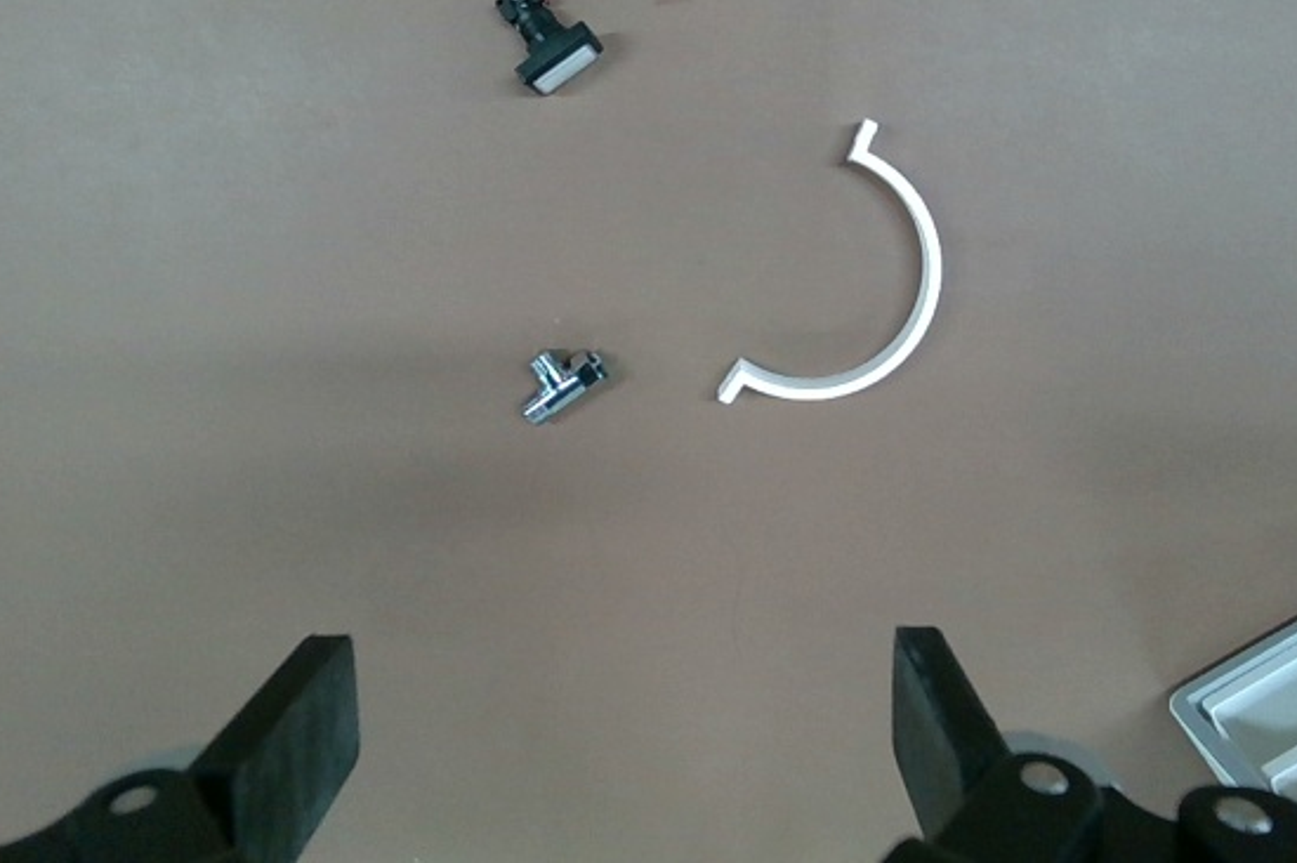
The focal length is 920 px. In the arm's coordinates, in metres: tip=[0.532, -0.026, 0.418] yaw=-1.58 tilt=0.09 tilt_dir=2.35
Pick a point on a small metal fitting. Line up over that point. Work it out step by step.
Small metal fitting: pixel (571, 378)
Where the gripper would land: (714, 301)
Offset right in the picture ~ -0.091 m
Offset up in the picture ~ -0.045 m
Picture right, in the arm's axes = (cos(yaw), sin(yaw)) = (cos(-1.58), sin(-1.58)) = (-0.009, -1.000)
Picture up, in the arm's axes = (-sin(yaw), cos(yaw)) = (1.000, -0.009)
Move = offset right * picture right + offset up * picture up = -0.091 * (-0.009, -1.000) + (-0.045) * (1.000, -0.009) = (-0.044, 0.091) m
New position = tip + move = (0.532, -0.026) + (-0.044, 0.091) = (0.488, 0.065) m
Length of the move = sqrt((-0.044)**2 + 0.091**2) = 0.101 m
Lined up already (within 0.02 m)? 0.101 >= 0.02, so no
